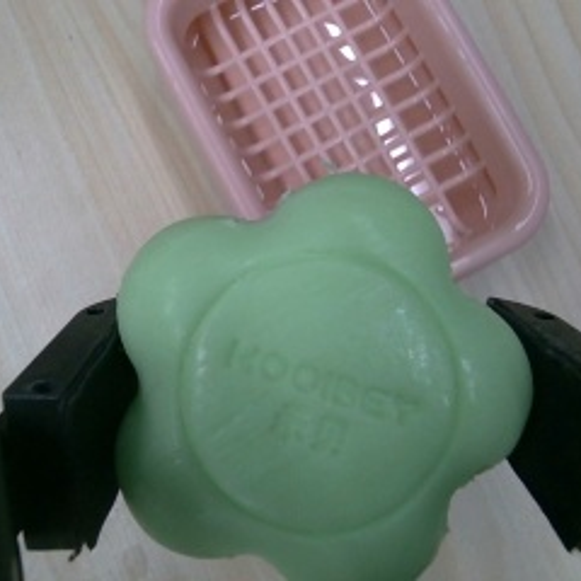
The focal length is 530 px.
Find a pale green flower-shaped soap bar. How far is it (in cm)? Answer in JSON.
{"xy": [332, 403], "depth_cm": 6.8}
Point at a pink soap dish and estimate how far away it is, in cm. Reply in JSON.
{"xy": [325, 85], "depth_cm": 17.1}
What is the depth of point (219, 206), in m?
0.184
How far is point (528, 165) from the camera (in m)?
0.151
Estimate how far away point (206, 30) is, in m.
0.169
